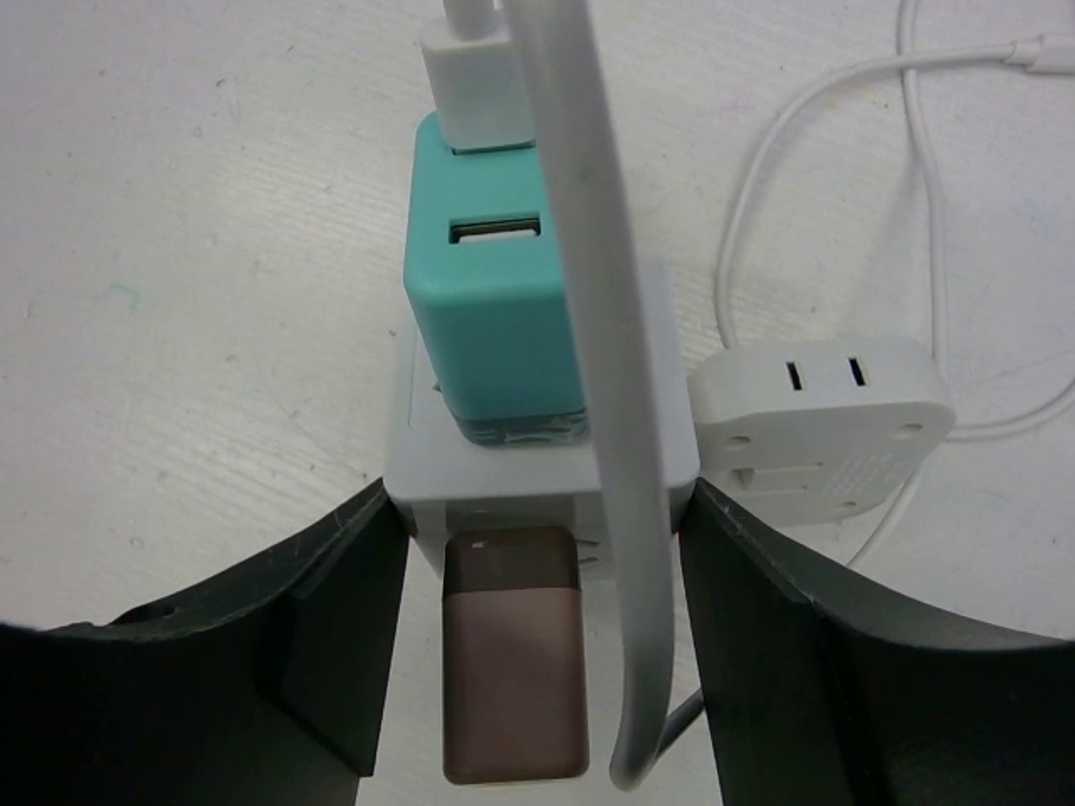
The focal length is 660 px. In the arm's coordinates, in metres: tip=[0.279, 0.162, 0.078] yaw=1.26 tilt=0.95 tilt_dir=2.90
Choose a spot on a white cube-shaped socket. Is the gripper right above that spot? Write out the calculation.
White cube-shaped socket: pixel (504, 479)
Going straight down, the gripper lands at: (544, 492)
Error right in the image ≈ -0.005 m
Error up in the image ≈ 0.004 m
Image right, in the arm's axes = (cos(yaw), sin(yaw)) = (cos(1.26), sin(1.26)) = (0.306, 0.952)
Image up, in the arm's axes = (-sin(yaw), cos(yaw)) = (-0.952, 0.306)
Move = error right × image right + error up × image up = -0.005 × (0.306, 0.952) + 0.004 × (-0.952, 0.306) = (-0.005, -0.004) m
Target = tip + move = (0.279, 0.162) + (-0.005, -0.004) = (0.274, 0.158) m
Distance to move = √((-0.005)² + (-0.004)²) = 0.006 m
Lined up (within 0.02 m)? 0.006 < 0.02, so yes
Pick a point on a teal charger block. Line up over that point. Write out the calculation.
Teal charger block: pixel (496, 319)
Going straight down, the gripper lands at: (544, 492)
Error right in the image ≈ -0.003 m
Error up in the image ≈ 0.030 m
Image right, in the arm's axes = (cos(yaw), sin(yaw)) = (cos(1.26), sin(1.26)) = (0.306, 0.952)
Image up, in the arm's axes = (-sin(yaw), cos(yaw)) = (-0.952, 0.306)
Move = error right × image right + error up × image up = -0.003 × (0.306, 0.952) + 0.030 × (-0.952, 0.306) = (-0.029, 0.006) m
Target = tip + move = (0.279, 0.162) + (-0.029, 0.006) = (0.250, 0.168) m
Distance to move = √((-0.029)² + 0.006²) = 0.030 m
Lined up before moving (within 0.02 m)? 0.030 ≥ 0.02, so no
